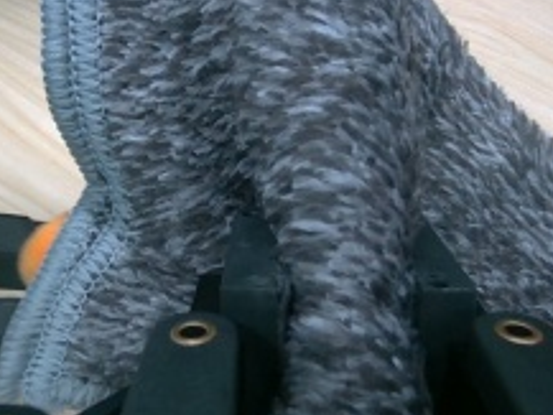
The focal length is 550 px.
**Under 4.5 cm from the camera, the spot at pixel column 80, row 250?**
nope

**Camera distance of the spot at pixel column 253, row 26 in centimetres?**
8.7

**camera to the spot at pixel column 108, row 240 distance pls
[centimetres]**
10.0

**Taking 20 cm as the threshold, is the spot at pixel column 500, row 118 beyond it from the camera?**
nope

